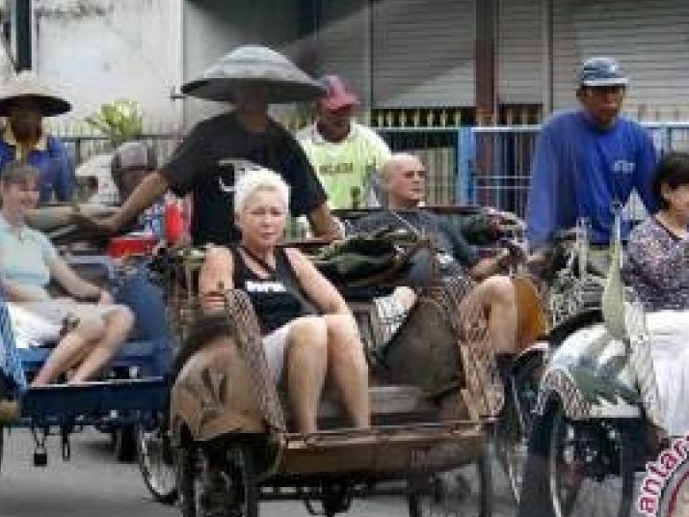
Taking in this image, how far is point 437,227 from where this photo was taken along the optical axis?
12.6m

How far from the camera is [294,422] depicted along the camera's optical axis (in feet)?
30.6

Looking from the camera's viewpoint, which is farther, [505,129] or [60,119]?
[60,119]

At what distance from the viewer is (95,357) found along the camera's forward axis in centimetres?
1169

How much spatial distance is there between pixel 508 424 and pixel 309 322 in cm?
275

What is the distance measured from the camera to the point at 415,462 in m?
9.45

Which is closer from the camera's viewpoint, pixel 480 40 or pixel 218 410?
pixel 218 410

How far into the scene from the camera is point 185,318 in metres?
9.96

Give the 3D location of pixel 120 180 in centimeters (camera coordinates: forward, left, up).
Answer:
(1450, 131, 45)

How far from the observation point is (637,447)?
10.1 m

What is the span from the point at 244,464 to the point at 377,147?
559 centimetres

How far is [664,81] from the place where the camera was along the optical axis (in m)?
21.3

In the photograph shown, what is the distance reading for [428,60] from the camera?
959 inches

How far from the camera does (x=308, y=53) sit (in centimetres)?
2625

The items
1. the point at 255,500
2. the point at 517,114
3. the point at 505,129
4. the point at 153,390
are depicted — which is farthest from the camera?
the point at 517,114

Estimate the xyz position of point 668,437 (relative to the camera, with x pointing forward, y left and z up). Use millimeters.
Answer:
(9988, -1293, -714)

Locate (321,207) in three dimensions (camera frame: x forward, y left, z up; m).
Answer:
(11.62, 0.11, 0.24)

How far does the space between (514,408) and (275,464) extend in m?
2.97

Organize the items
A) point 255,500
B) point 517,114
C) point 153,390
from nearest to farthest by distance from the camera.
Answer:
point 255,500, point 153,390, point 517,114

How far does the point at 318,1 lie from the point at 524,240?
1423cm

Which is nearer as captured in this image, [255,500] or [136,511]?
[255,500]

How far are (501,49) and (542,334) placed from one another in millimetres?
11179

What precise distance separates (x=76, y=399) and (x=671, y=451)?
9.94 feet
